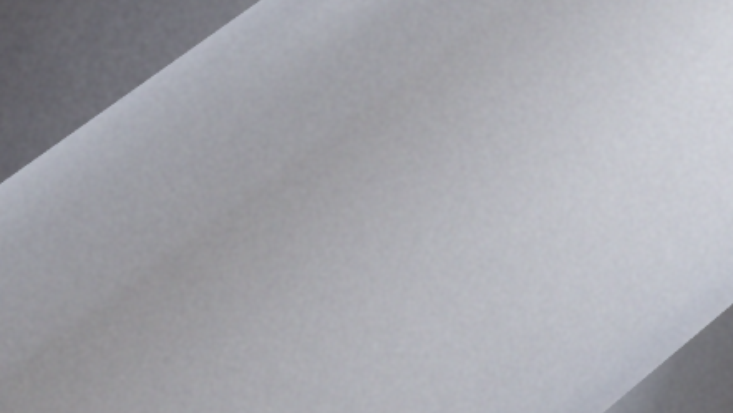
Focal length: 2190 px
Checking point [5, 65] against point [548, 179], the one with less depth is point [548, 179].
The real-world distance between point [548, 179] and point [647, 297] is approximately 0.022 metres.
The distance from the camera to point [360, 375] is 0.247 metres.
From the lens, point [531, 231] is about 0.255 metres away.
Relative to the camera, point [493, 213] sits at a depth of 0.253 metres.
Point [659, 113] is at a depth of 0.261 metres.
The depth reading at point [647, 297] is 0.266 metres.
